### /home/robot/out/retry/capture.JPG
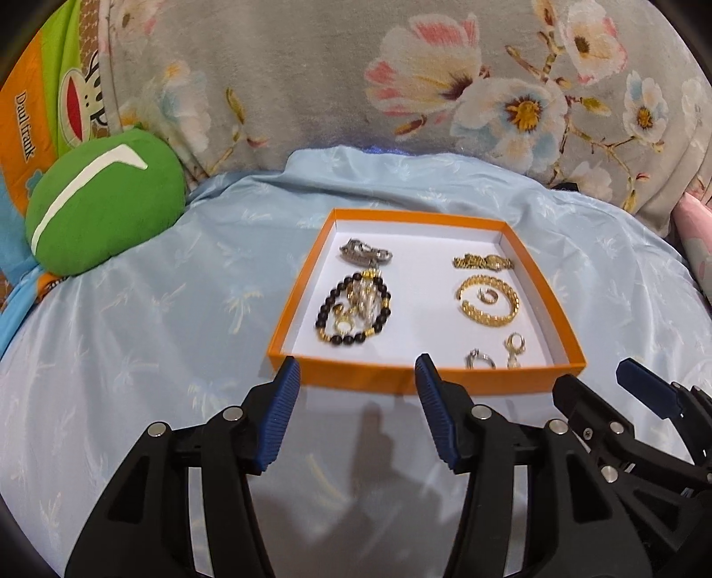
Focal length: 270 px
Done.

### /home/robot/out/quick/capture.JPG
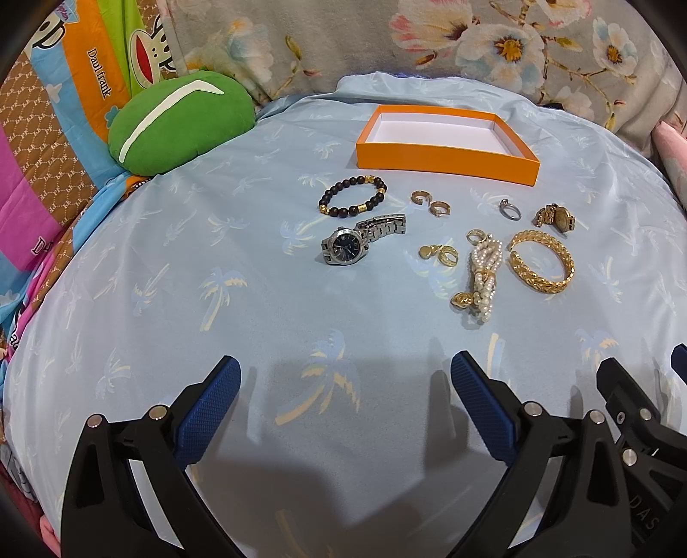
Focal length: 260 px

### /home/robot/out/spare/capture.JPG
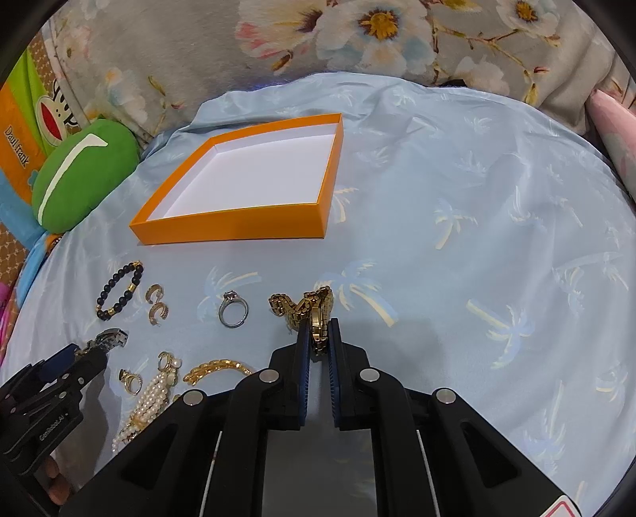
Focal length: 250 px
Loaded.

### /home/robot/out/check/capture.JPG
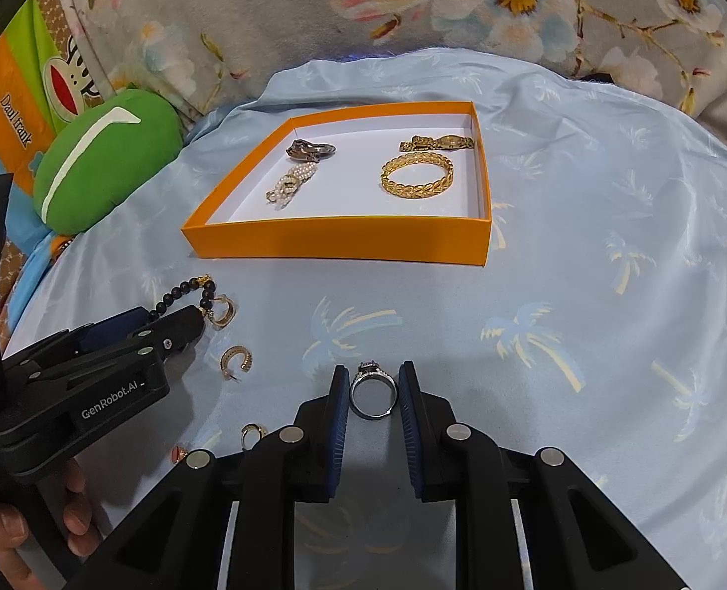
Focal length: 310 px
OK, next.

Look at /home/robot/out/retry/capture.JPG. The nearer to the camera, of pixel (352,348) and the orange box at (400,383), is the orange box at (400,383).
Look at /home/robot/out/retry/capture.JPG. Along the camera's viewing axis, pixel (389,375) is 6 inches out.
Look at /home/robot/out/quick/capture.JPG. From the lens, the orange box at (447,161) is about 9 inches away.
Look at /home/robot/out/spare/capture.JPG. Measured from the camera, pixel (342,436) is 4 inches away.
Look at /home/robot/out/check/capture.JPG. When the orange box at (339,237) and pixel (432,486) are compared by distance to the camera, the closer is pixel (432,486).
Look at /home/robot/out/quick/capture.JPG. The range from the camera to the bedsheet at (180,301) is 7 inches.
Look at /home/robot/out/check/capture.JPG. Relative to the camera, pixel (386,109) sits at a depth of 11 inches.
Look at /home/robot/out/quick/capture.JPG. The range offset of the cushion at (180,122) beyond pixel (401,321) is 10 inches.
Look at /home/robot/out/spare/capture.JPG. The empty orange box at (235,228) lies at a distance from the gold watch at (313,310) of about 4 inches.
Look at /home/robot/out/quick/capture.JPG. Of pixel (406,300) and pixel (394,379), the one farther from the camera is pixel (406,300).
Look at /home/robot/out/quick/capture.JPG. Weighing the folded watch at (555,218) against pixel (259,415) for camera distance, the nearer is pixel (259,415).
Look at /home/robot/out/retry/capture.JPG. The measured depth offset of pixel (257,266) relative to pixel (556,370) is 5 inches.
